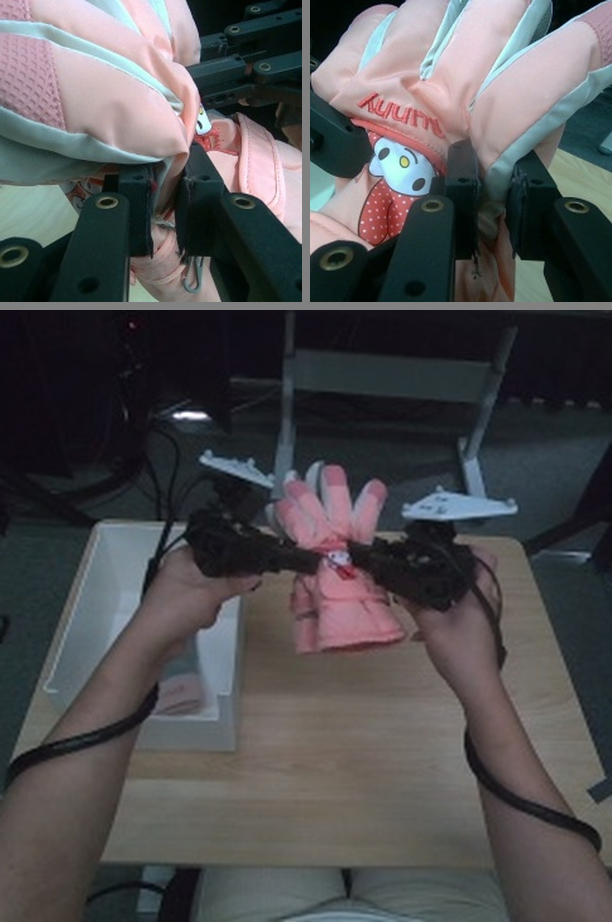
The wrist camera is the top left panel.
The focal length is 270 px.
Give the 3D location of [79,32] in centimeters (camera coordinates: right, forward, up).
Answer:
(-1.9, 7.2, 3.2)

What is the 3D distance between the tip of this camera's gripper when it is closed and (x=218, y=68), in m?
0.05

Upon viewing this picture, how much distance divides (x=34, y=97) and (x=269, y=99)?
0.11 metres

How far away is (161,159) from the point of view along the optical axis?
0.275 ft

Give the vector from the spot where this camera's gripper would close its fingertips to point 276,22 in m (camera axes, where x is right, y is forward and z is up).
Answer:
(0.062, 0.030, 0.074)

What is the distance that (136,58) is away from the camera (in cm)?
7.8

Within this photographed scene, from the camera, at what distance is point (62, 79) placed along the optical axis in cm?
6.8

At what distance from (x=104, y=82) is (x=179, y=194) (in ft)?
0.13

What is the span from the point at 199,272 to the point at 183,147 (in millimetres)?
53

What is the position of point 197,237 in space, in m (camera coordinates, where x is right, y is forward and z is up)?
(0.013, 0.078, -0.024)

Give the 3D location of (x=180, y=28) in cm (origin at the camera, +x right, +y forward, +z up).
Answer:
(1.1, 9.9, 4.4)

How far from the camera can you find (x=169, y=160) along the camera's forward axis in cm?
8.5

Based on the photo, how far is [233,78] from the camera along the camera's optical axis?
12.6 centimetres

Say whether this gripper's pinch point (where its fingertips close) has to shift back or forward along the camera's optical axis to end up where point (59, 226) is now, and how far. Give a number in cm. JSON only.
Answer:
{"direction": "forward", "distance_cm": 24.8}

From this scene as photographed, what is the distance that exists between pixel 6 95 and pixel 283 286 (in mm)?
69

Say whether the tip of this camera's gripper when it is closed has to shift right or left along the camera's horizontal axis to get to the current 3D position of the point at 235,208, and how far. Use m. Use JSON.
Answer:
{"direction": "right", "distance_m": 0.018}

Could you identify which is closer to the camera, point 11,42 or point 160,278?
point 11,42

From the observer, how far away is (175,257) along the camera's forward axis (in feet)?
0.33

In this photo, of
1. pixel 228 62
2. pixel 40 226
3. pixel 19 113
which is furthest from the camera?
pixel 40 226

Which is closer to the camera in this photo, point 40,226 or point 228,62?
point 228,62

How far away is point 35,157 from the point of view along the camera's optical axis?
7.6 centimetres

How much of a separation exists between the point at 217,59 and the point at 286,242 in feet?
0.30

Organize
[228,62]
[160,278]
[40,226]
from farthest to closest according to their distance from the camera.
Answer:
[40,226] → [228,62] → [160,278]

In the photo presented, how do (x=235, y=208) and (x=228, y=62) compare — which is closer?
(x=235, y=208)

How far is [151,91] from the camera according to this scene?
78 millimetres

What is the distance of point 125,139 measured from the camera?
7.6cm
